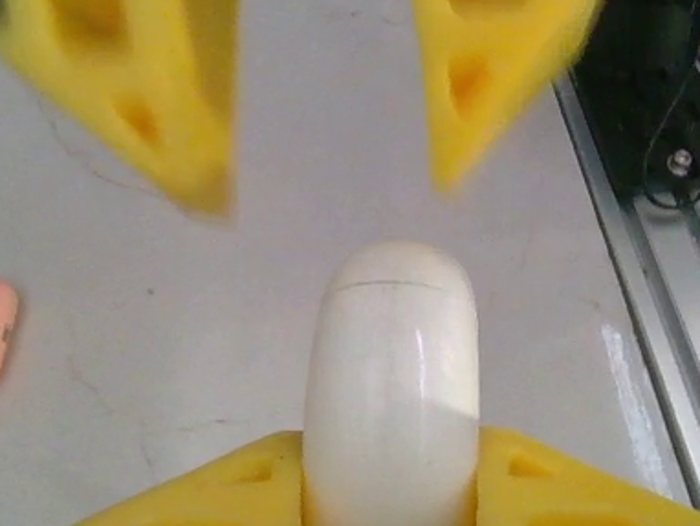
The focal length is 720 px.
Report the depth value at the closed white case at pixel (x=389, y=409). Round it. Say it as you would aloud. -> eight centimetres
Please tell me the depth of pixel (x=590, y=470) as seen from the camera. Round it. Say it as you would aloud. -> eight centimetres
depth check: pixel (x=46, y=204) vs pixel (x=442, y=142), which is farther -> pixel (x=46, y=204)
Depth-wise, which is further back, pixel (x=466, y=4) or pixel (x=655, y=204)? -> pixel (x=655, y=204)
